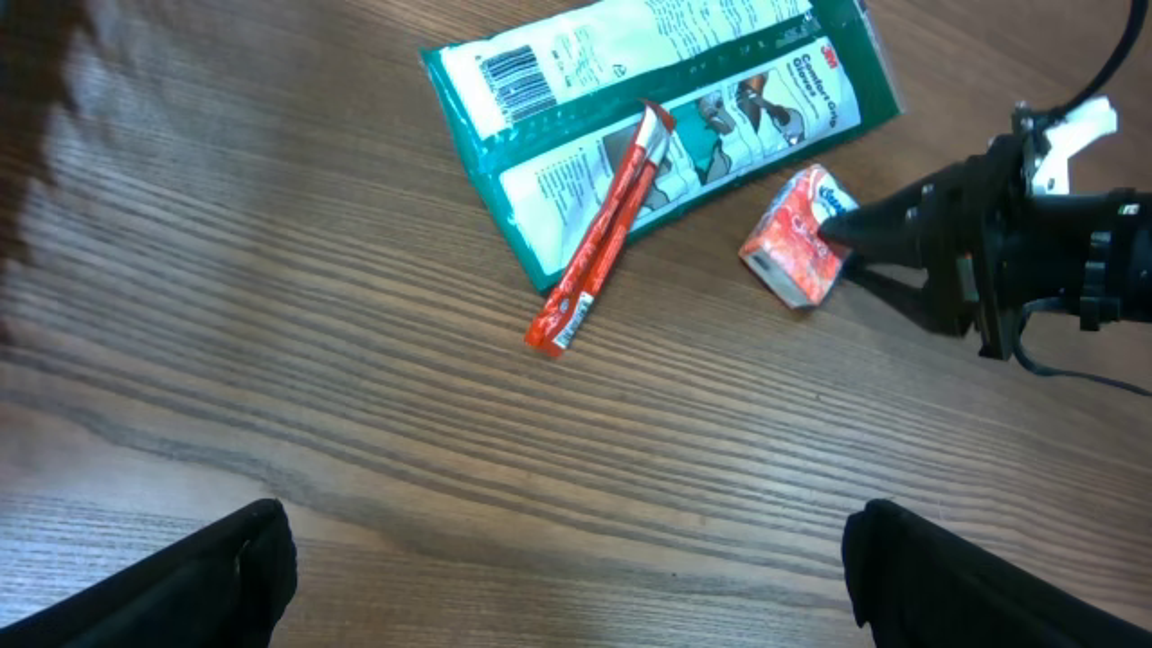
In this wrist-camera shot, is the barcode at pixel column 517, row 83 to the right or the left of the green packet? Left
Would the robot find the barcode too wide for its fingers, which open to 0.06 meters? Nope
